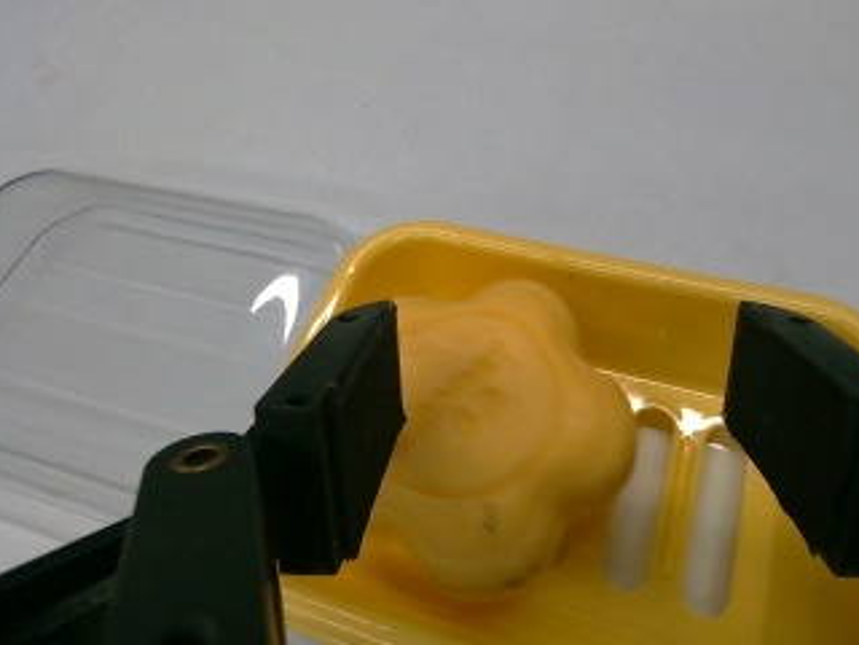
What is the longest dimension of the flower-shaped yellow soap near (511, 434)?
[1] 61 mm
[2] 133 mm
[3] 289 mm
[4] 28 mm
1
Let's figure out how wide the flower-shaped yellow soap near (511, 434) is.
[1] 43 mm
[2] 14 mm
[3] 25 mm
1
